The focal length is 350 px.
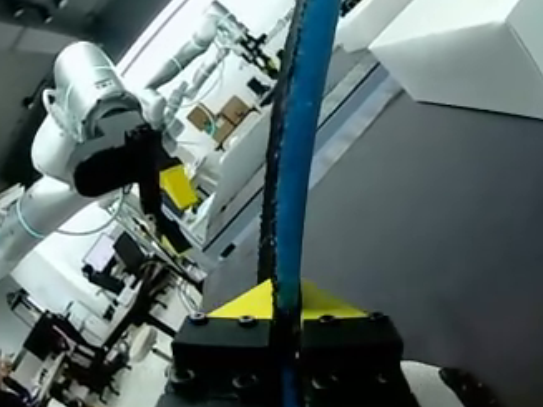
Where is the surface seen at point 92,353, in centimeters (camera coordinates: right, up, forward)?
(-217.3, -189.1, 358.6)

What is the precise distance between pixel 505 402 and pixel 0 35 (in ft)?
11.274

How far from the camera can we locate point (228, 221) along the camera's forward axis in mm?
1194

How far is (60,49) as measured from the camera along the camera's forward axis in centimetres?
317.5

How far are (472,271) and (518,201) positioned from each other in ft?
0.276

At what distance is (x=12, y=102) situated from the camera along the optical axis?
363.9 centimetres

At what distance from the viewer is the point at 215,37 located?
1.401 m

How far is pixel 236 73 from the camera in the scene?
4184mm

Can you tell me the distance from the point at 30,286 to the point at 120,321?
201.25 inches

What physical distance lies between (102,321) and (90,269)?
47.89 inches

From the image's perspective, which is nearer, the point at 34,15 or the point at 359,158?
the point at 359,158

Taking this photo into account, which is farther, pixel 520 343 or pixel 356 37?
pixel 356 37

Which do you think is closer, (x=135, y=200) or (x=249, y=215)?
(x=249, y=215)

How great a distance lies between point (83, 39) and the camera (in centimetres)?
354.2

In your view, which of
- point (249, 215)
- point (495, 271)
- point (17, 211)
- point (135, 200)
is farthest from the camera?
point (135, 200)

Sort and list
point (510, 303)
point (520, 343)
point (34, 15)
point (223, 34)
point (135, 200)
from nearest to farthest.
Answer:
point (520, 343) → point (510, 303) → point (223, 34) → point (135, 200) → point (34, 15)

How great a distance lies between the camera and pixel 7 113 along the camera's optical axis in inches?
145.68

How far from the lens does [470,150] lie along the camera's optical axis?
0.394 metres

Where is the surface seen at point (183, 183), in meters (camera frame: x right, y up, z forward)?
(-0.085, 0.018, 0.328)

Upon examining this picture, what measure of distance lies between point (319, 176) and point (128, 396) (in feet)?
11.828

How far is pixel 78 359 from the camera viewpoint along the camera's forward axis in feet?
11.503

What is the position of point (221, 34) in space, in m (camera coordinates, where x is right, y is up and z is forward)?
(-0.231, 0.749, 1.415)

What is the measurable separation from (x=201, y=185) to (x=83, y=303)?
3.176 metres
